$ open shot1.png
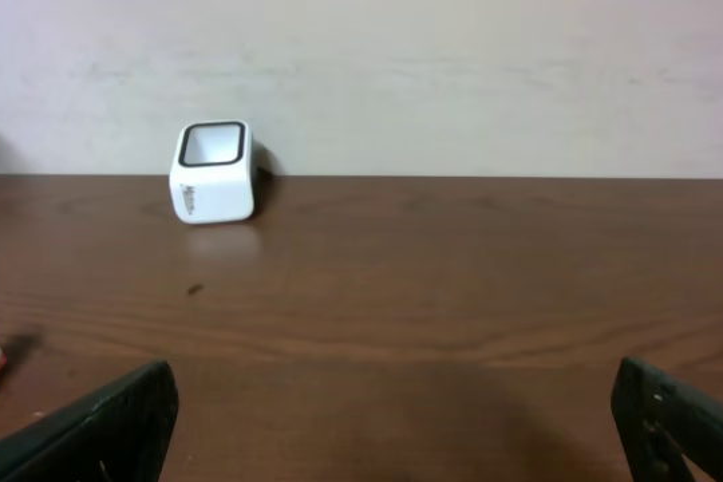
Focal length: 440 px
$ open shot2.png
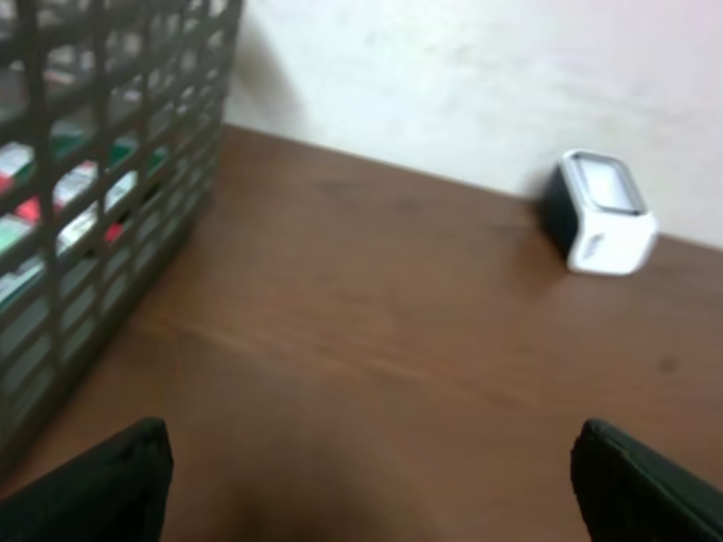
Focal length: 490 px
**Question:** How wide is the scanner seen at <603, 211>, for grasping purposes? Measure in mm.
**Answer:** 105

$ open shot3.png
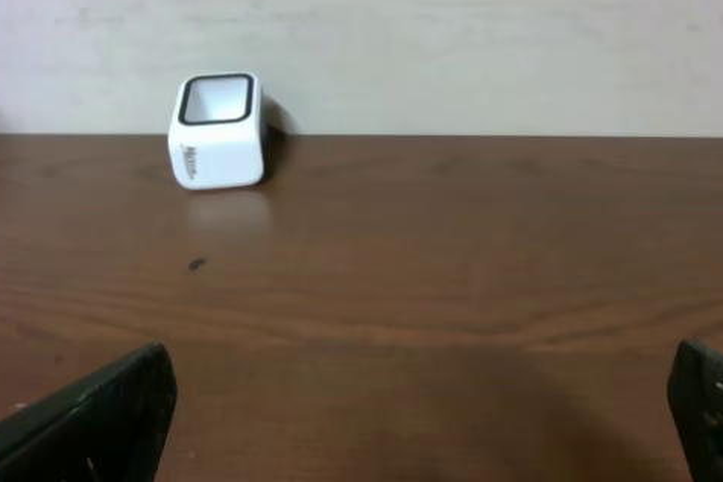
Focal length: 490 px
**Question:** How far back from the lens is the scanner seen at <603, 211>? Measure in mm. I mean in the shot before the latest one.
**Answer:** 491

